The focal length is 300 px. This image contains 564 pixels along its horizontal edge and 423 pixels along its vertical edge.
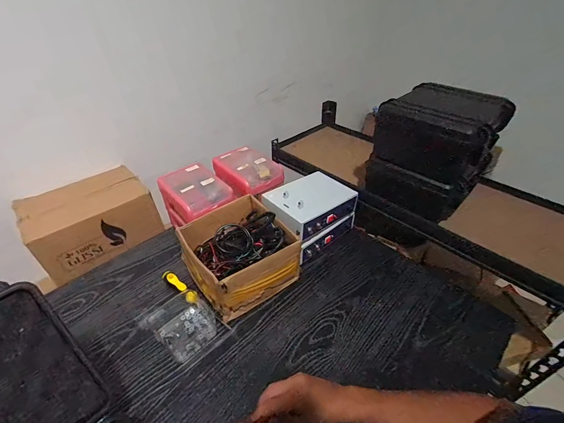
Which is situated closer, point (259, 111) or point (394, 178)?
point (394, 178)

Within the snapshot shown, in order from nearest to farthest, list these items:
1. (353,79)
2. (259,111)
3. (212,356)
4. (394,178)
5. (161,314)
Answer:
(212,356)
(161,314)
(394,178)
(353,79)
(259,111)

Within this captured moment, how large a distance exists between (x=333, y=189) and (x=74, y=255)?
0.797 meters

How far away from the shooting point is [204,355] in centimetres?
57.9

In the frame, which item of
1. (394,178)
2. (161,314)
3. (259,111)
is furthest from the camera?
(259,111)

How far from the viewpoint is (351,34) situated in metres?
0.773

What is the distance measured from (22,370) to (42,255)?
1.933 ft

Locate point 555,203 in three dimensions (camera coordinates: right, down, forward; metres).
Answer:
(0.726, -0.022, 0.788)

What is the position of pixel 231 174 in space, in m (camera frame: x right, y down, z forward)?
(-0.136, -0.098, 0.795)

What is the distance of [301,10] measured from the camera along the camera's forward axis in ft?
2.802

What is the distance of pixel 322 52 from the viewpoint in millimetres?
901

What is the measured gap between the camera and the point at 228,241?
2.208ft

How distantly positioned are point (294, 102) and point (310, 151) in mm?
209

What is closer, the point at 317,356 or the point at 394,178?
the point at 317,356

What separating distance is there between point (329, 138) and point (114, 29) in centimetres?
83.4

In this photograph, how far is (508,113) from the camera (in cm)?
67.3

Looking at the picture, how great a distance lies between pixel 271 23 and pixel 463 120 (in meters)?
0.658

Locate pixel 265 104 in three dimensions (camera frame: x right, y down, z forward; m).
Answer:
(-0.066, -0.425, 1.177)

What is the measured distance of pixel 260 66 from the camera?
1081mm

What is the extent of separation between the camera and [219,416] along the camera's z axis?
0.505 m

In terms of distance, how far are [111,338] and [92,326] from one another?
63 mm

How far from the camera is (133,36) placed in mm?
1049

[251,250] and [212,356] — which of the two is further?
[251,250]
